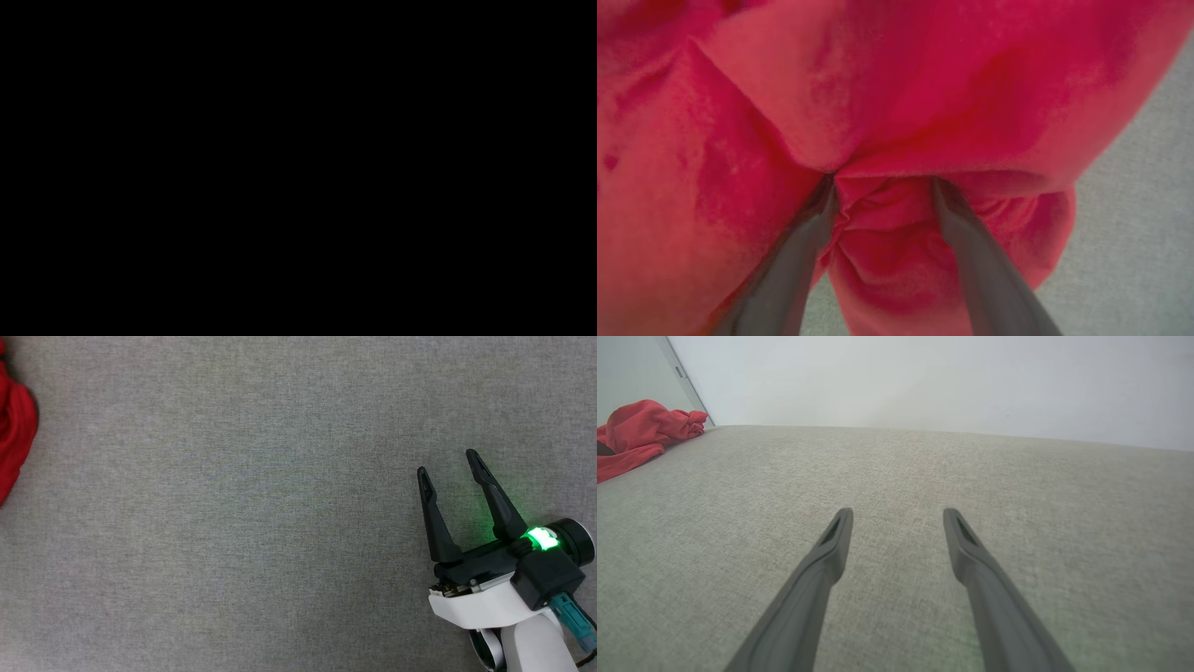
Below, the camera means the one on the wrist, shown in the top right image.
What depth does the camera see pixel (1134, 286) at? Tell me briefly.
Roughly 12.0 cm from the viewpoint.

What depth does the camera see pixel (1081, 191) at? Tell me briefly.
Roughly 10.7 cm from the viewpoint.

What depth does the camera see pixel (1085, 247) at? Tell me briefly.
Roughly 11.3 cm from the viewpoint.

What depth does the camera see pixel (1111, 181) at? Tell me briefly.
Roughly 10.8 cm from the viewpoint.

